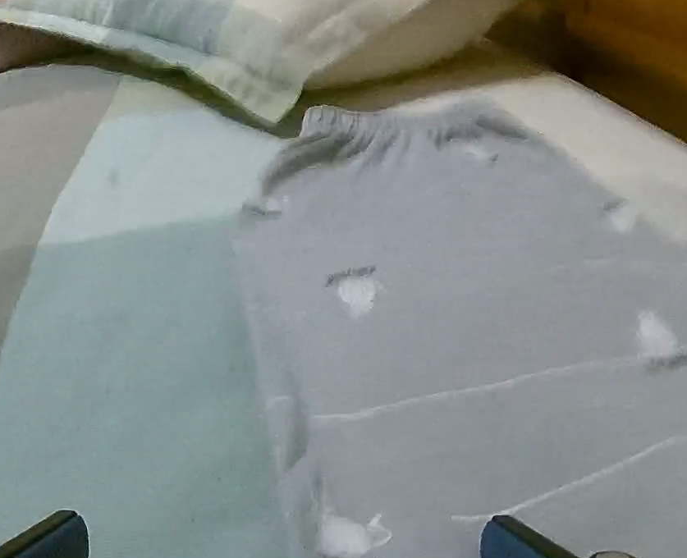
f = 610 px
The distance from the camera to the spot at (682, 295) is 217 millimetres.
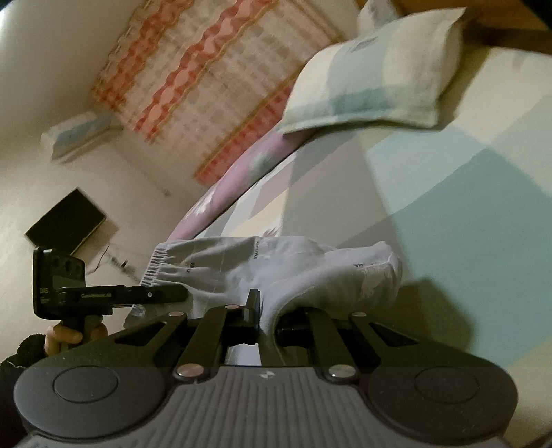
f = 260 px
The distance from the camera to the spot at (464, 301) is 163 millimetres.
